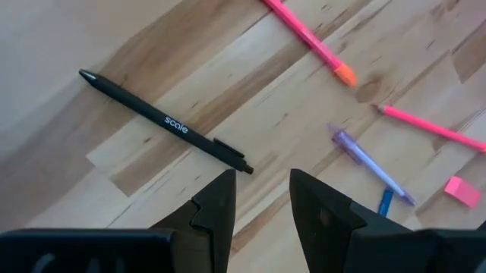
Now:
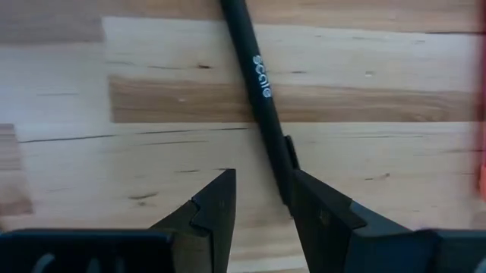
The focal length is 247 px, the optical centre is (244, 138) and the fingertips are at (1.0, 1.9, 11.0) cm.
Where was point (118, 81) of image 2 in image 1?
[114, 177]
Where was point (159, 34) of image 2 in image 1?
[115, 142]
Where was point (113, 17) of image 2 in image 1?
[90, 152]
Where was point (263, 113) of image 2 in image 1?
[191, 139]
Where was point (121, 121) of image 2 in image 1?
[132, 193]
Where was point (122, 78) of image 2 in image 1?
[116, 174]
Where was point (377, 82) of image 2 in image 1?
[238, 76]
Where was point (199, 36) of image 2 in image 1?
[133, 129]
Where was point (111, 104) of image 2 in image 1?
[120, 189]
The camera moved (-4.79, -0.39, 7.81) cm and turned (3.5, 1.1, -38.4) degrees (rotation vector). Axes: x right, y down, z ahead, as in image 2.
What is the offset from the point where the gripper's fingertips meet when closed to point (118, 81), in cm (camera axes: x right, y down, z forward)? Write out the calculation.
Match in image 1: (114, 177)
Lens distortion: small
Without the rotation = (114, 177) rotated by (-3.5, -1.1, 38.4) degrees = (107, 100)
Shift in y = 100 - 81 = 19 px
Pixels from centre = 100 - 138 = -38 px
Depth = (focal length * move down - pixels from centre * move ahead) / shift = (247 * (-0.39) - (-38) * 7.81) / 19 = (-96.33 - (-296.78)) / 19 = 200.45 / 19 = 10.5 cm
Right of the camera = (x - centre x) * depth / focal length = (118 - 244) * 10.5 / 247 = -5.4 cm
Down from the camera = (y - centre y) * depth / focal length = (81 - 138) * 10.5 / 247 = -2.4 cm
From the fingertips = (right, down, depth) - fingertips = (-5.4, -2.4, 10.5) - (1.0, 1.9, 11.0) = (-6.4, -4.3, -0.5) cm
Would closing now pinch that exact spot? no
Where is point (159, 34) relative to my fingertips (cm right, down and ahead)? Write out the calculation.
Match in image 1: (115, 142)
Lens distortion: small
Without the rotation = (115, 142) rotated by (-3.5, -1.1, 38.4) degrees = (131, 73)
Shift in y = 73 - 34 = 39 px
Pixels from centre = 73 - 138 = -65 px
Depth = (focal length * move down - pixels from centre * move ahead) / shift = (247 * (-0.39) - (-65) * 7.81) / 39 = (-96.33 - (-507.65)) / 39 = 411.32 / 39 = 10.5 cm
Right of the camera = (x - centre x) * depth / focal length = (159 - 244) * 10.5 / 247 = -3.6 cm
Down from the camera = (y - centre y) * depth / focal length = (34 - 138) * 10.5 / 247 = -4.4 cm
From the fingertips = (right, down, depth) - fingertips = (-3.6, -4.4, 10.5) - (1.0, 1.9, 11.0) = (-4.6, -6.3, -0.5) cm
Would closing now pinch that exact spot? no
